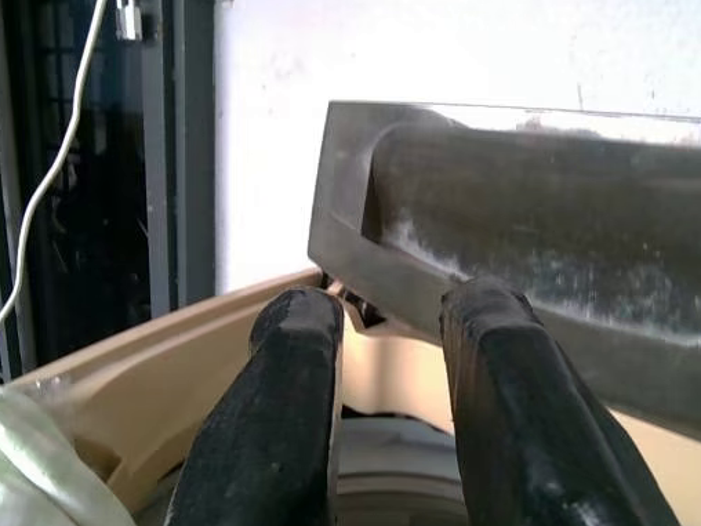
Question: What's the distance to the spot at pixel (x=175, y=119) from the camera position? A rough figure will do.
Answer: approx. 79 cm

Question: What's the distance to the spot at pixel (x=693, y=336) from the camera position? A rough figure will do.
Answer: approx. 32 cm

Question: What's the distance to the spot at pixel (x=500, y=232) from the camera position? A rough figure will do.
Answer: approx. 39 cm

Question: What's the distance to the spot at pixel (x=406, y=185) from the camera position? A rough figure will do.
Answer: approx. 43 cm

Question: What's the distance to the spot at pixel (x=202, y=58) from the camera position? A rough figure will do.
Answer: approx. 77 cm

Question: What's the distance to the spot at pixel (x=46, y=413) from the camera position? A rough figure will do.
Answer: approx. 31 cm

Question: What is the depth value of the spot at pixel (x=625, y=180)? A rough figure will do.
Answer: approx. 33 cm

